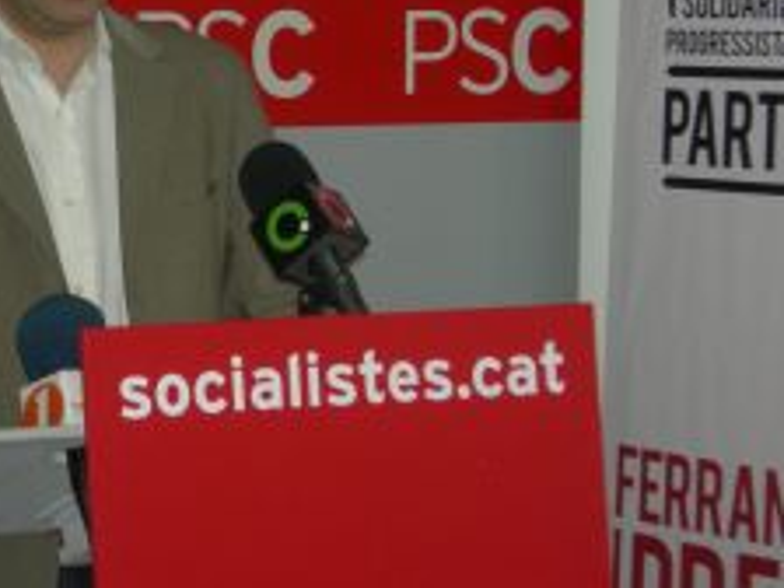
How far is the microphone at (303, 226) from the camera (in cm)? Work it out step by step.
Opposite edges: (260, 143), (364, 313)
Real size parallel to the image plane ≈ 15.9 cm
Size in pixels = √((364 - 260)² + (313 - 143)²) = 199 px
Focal length ≈ 3080 px
Depth = focal length · real size / size in pixels = 3080 · 15.9 / 199 = 246.1 cm
